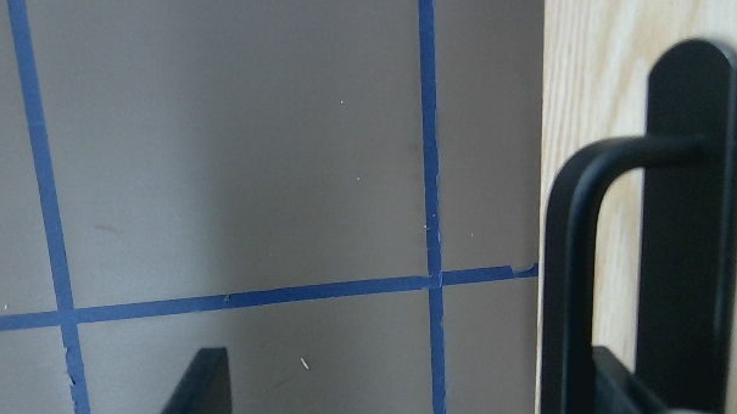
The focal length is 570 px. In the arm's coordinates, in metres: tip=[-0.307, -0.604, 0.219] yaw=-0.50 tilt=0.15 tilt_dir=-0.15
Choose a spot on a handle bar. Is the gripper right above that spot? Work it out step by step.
Handle bar: at (558, 300)
Spot straight below the gripper: (336, 235)
Offset right in the image ≈ 0.032 m
Offset up in the image ≈ 0.025 m (measured parallel to the ground, though from here the point appears below the landing spot)
Image right, in the arm's axes = (cos(yaw), sin(yaw)) = (cos(-0.50), sin(-0.50)) = (0.878, -0.479)
Image up, in the arm's axes = (-sin(yaw), cos(yaw)) = (0.479, 0.878)
Move = offset right * image right + offset up * image up = 0.032 * (0.878, -0.479) + 0.025 * (0.479, 0.878) = (0.040, 0.007) m
New position = tip + move = (-0.307, -0.604) + (0.040, 0.007) = (-0.267, -0.597) m
Distance to move = sqrt(0.040^2 + 0.007^2) = 0.041 m
Lined up (within 0.02 m)? 0.041 >= 0.02, so no
